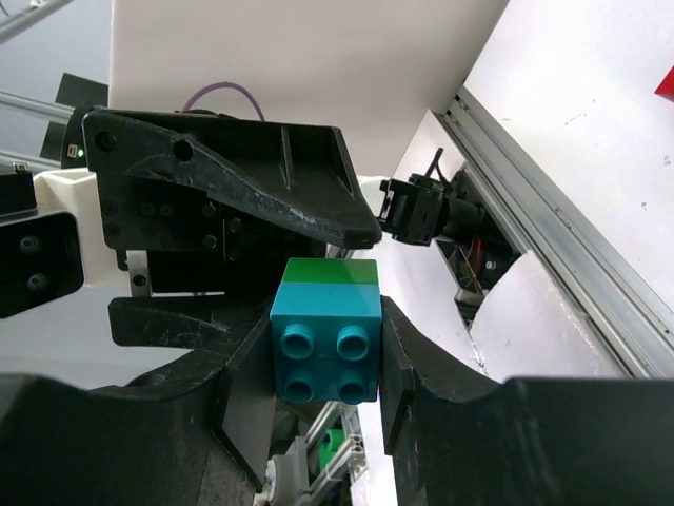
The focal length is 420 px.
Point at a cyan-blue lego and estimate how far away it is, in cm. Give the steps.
Position in the image: (326, 324)
Edges: (325, 400), (327, 282)
Size in pixels = √((327 − 325)² + (400 − 282)²) = 118 px
Physical size ≈ 3.5 cm
Depth = focal length × physical size ÷ size in pixels = 420 × 3.5 ÷ 118 = 12.5 cm
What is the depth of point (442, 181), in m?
0.65
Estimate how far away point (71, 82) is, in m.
1.07
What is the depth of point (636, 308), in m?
0.36
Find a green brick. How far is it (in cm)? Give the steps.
Position in the image: (300, 269)
Edges: (286, 269), (376, 272)
Size in pixels = √((376 − 286)² + (272 − 269)²) = 90 px
Physical size ≈ 3.0 cm
Depth = focal length × physical size ÷ size in pixels = 420 × 3.0 ÷ 90 = 14.0 cm
